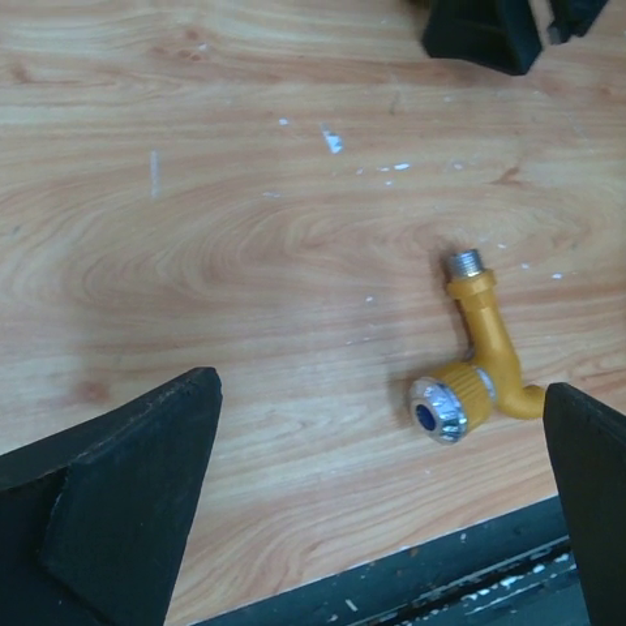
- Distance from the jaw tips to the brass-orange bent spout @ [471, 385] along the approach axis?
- approximately 0.080 meters
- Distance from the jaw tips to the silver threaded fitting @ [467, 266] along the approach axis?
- approximately 0.140 meters
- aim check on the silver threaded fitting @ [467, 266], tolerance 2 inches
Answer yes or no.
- no
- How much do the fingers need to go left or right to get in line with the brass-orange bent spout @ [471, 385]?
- right 0.045 meters
